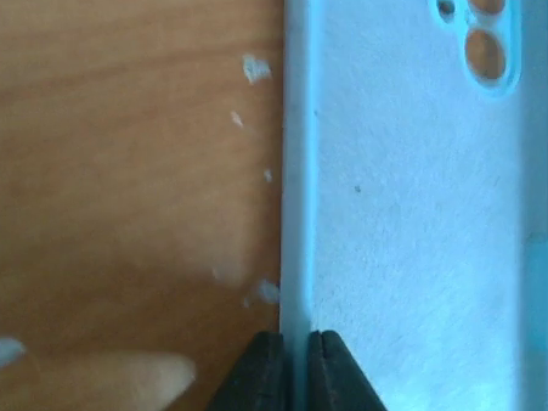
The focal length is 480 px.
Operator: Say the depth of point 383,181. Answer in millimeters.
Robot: ~114 millimeters
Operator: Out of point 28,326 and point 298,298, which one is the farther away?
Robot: point 298,298
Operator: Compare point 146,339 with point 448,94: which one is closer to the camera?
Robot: point 146,339
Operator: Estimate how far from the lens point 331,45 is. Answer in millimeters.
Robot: ~107 millimeters
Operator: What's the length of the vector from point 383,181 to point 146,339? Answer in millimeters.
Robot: ~64 millimeters
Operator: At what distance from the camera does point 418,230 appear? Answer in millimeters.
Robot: ~120 millimeters
